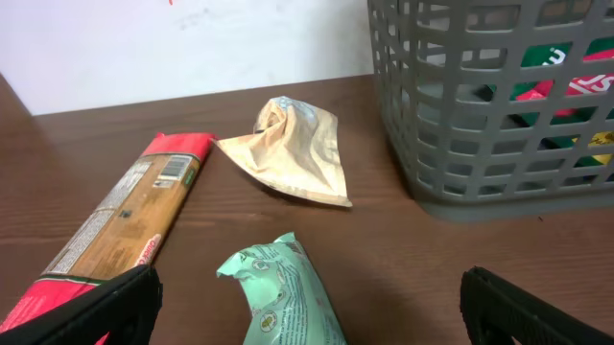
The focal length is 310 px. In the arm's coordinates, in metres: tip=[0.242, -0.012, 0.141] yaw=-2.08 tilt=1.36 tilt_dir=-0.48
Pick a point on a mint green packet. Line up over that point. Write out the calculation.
Mint green packet: pixel (271, 268)
Spot straight below the gripper: below the picture
Gap right in the picture ≈ -0.039 m
Gap up in the picture ≈ 0.084 m
Picture right, in the arm's axes = (cos(yaw), sin(yaw)) = (cos(-2.08), sin(-2.08)) = (-0.487, -0.873)
Picture up, in the arm's axes = (-sin(yaw), cos(yaw)) = (0.873, -0.487)
Move = gap right * picture right + gap up * picture up = -0.039 * (-0.487, -0.873) + 0.084 * (0.873, -0.487) = (0.092, -0.007) m
New position = tip + move = (0.242, -0.012) + (0.092, -0.007) = (0.334, -0.019) m
Length of the move = sqrt(0.092^2 + (-0.007)^2) = 0.092 m
Lined up before moving (within 0.02 m)? 0.092 >= 0.02, so no
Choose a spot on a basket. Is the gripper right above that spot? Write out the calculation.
Basket: pixel (502, 158)
Spot straight below the gripper: below the picture
Gap right in the picture ≈ 0.141 m
Gap up in the picture ≈ 0.139 m
Picture right, in the arm's axes = (cos(yaw), sin(yaw)) = (cos(-2.08), sin(-2.08)) = (-0.487, -0.873)
Picture up, in the arm's axes = (-sin(yaw), cos(yaw)) = (0.873, -0.487)
Move = gap right * picture right + gap up * picture up = 0.141 * (-0.487, -0.873) + 0.139 * (0.873, -0.487) = (0.053, -0.191) m
New position = tip + move = (0.242, -0.012) + (0.053, -0.191) = (0.295, -0.203) m
Length of the move = sqrt(0.053^2 + (-0.191)^2) = 0.198 m
Lined up (within 0.02 m)? 0.198 >= 0.02, so no
